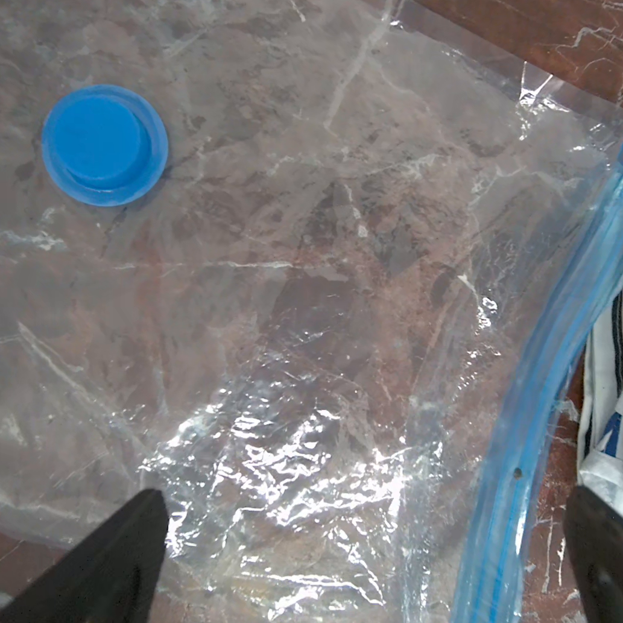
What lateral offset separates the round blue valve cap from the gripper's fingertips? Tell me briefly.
I'd say 113 millimetres left.
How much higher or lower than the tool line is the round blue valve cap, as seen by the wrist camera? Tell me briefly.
61 millimetres up in the tool frame.
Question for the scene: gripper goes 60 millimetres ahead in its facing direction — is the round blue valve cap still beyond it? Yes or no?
yes
